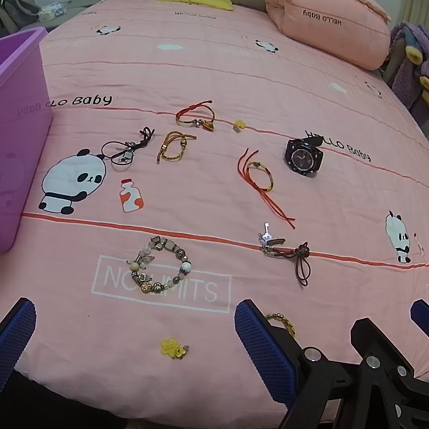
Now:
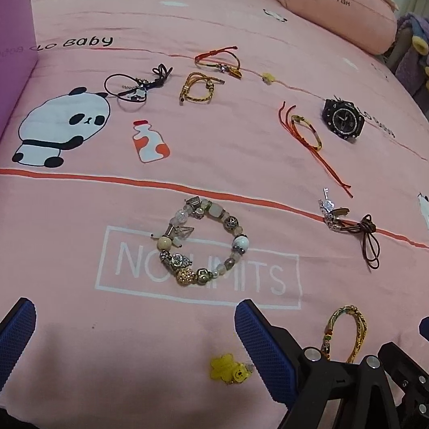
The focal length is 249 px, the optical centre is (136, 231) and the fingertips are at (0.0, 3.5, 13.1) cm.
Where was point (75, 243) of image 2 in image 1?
[79, 265]
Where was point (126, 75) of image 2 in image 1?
[118, 141]
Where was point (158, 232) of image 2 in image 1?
[131, 259]
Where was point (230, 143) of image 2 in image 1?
[190, 194]
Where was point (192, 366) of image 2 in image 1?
[148, 344]
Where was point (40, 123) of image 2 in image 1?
[57, 180]
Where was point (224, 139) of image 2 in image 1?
[186, 191]
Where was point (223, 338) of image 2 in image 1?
[169, 327]
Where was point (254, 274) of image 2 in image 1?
[193, 287]
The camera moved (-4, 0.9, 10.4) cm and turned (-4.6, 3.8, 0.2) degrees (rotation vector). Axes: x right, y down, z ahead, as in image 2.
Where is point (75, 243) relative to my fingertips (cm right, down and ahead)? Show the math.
In image 1: (79, 265)
Lens distortion: too large to triangulate
Depth ≈ 17.5 cm
Right of the camera = (x - centre x) × depth / focal length = (75 - 136) × 17.5 / 249 = -4.3 cm
Down from the camera = (y - centre y) × depth / focal length = (243 - 231) × 17.5 / 249 = 0.8 cm
From the fingertips = (right, down, depth) - fingertips = (-4.3, 0.8, 17.5) - (0.0, 3.5, 13.1) = (-4.3, -2.7, 4.4) cm
Would closing now pinch that exact spot? no
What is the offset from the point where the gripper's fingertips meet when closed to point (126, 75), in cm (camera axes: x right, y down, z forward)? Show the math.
In image 1: (118, 141)
Lens distortion: too large to triangulate
Depth ≈ 26.0 cm
Right of the camera ≈ -1.1 cm
Down from the camera ≈ -18.9 cm
From the fingertips = (right, down, depth) - fingertips = (-1.1, -18.9, 26.0) - (0.0, 3.5, 13.1) = (-1.1, -22.4, 12.9) cm
Would closing now pinch that exact spot? no
